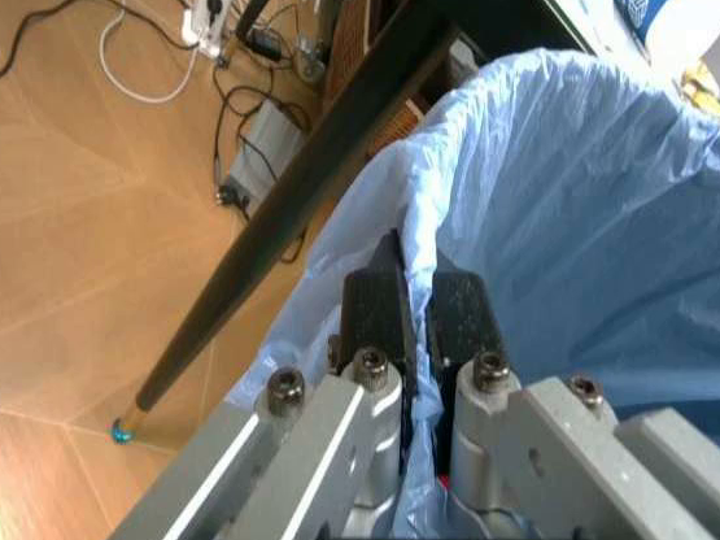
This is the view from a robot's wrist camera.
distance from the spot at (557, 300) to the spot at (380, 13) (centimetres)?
Roughly 97.9 centimetres in a straight line.
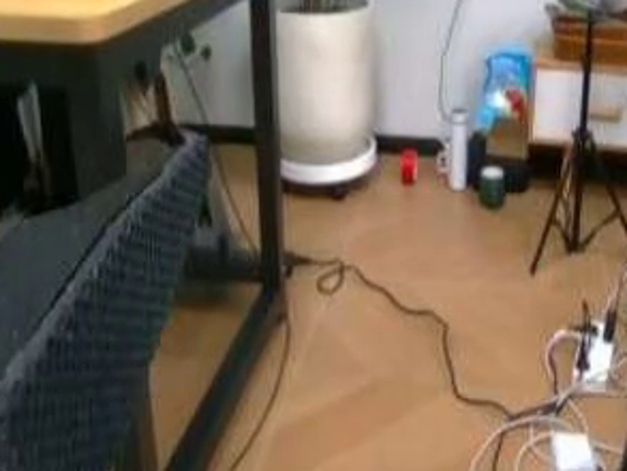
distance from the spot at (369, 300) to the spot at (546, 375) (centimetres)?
Roughly 52.1 centimetres in a straight line.
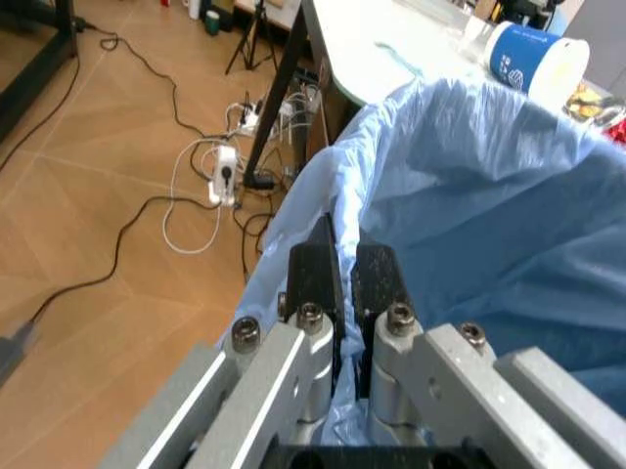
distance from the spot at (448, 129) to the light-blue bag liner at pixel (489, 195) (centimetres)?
Roughly 5.4 centimetres in a straight line.
